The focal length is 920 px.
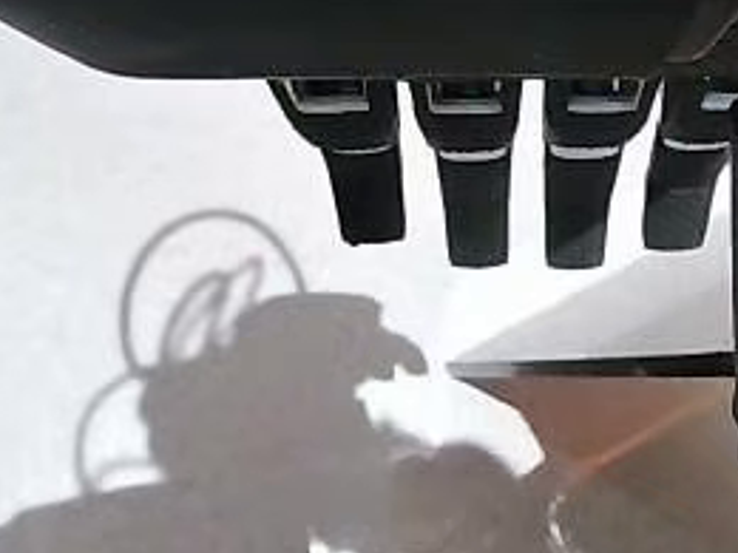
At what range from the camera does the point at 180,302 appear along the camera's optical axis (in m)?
0.558

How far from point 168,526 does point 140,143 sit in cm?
21.8

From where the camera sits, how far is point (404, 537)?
55.6 cm

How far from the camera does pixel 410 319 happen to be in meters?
0.582

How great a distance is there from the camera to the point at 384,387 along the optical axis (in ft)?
1.871

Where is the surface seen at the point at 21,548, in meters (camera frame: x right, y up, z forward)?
(-0.179, -0.144, 0.520)

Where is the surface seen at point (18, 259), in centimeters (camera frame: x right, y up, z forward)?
(-18.6, 0.8, 54.8)

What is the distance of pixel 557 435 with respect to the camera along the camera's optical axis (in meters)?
0.583

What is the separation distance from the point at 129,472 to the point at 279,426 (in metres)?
0.083

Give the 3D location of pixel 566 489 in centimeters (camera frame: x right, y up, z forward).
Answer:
(12.5, -13.7, 57.7)

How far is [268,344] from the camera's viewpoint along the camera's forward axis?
56.2cm

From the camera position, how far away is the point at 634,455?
1.928 feet

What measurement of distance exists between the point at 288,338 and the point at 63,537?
0.158m

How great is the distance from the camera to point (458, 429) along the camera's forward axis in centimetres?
57.3

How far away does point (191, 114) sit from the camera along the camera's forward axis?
1.899 feet
